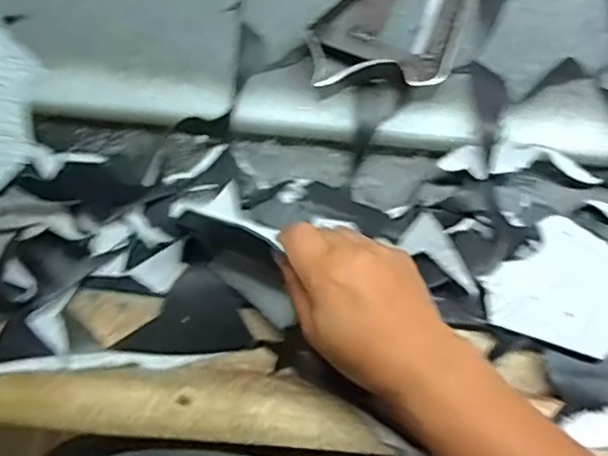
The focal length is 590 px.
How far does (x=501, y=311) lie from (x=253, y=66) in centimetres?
27.3

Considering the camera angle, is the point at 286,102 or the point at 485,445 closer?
the point at 485,445

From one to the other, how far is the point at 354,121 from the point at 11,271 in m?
0.278

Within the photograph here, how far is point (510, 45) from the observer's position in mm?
478

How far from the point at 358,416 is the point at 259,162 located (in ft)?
0.688

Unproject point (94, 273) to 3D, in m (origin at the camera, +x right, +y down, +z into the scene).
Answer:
(-0.155, 0.031, 0.461)

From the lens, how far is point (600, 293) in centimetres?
45.1

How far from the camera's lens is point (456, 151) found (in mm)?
466

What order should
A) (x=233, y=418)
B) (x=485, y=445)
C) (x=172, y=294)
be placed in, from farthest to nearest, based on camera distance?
1. (x=172, y=294)
2. (x=233, y=418)
3. (x=485, y=445)

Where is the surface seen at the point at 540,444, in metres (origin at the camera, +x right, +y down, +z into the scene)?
(0.133, 0.119, 0.351)

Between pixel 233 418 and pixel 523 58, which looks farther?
pixel 523 58

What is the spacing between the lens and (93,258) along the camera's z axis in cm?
47.0

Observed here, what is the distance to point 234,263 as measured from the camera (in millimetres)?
456

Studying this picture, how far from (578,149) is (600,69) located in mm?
75

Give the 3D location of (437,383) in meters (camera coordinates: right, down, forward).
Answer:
(0.077, 0.087, 0.356)

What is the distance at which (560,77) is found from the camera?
473 millimetres

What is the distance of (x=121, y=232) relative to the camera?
1.569 ft

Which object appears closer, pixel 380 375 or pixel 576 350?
pixel 380 375

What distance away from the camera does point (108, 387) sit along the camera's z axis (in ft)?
1.392

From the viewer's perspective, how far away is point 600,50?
47.0 centimetres

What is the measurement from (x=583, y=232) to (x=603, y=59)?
14.6 cm

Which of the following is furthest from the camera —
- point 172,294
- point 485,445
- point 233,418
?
point 172,294

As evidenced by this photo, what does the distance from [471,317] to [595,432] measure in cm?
10.4
